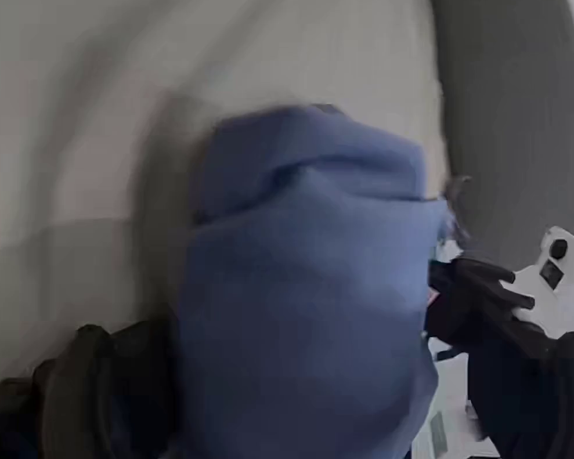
Of the spot at pixel 516,84 and the spot at pixel 151,143, the one in front from the camera's view is the spot at pixel 151,143.
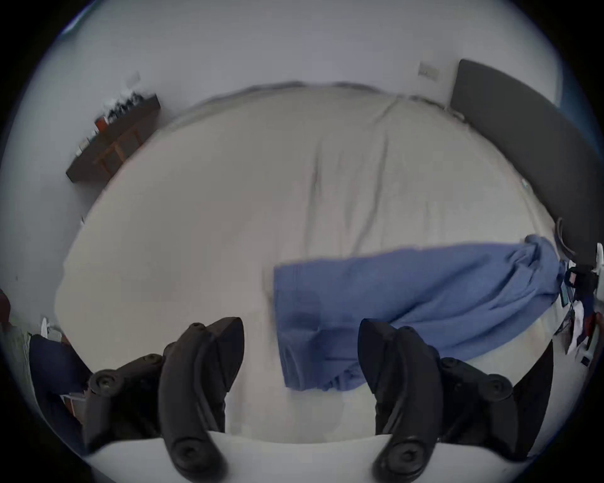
Of the spot at pixel 246,116 and the spot at pixel 310,158, the one in front from the camera's view is the spot at pixel 310,158.
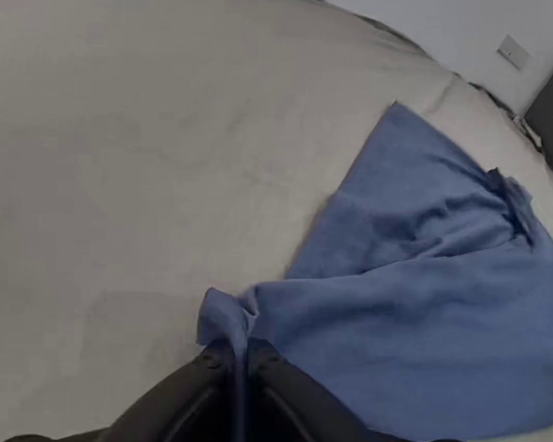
Of the spot at pixel 290,220 and the spot at pixel 13,304, the one in front from the camera's view is the spot at pixel 13,304.
